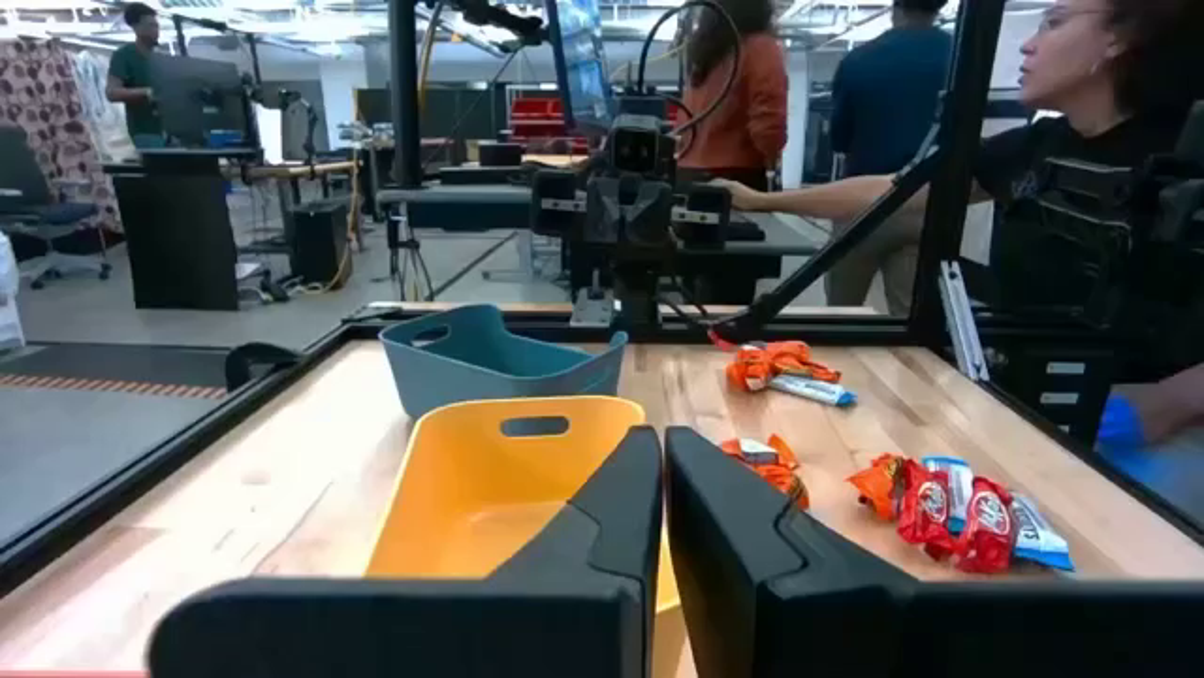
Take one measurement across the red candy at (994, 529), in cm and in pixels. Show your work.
True size ≈ 2.8 cm
Opposite edges: (967, 523), (1014, 534)
Size in the image = √((1014 - 967)² + (534 - 523)²) = 48 px
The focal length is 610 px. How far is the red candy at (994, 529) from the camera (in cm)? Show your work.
Depth = focal length · true size / size in the image = 610 · 2.8 / 48 = 35.6 cm
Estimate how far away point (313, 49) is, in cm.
455.9
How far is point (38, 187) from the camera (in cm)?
455.0
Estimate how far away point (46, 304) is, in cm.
395.4
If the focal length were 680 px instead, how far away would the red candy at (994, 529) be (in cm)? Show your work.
Depth = focal length · true size / size in the image = 680 · 2.8 / 48 = 39.7 cm
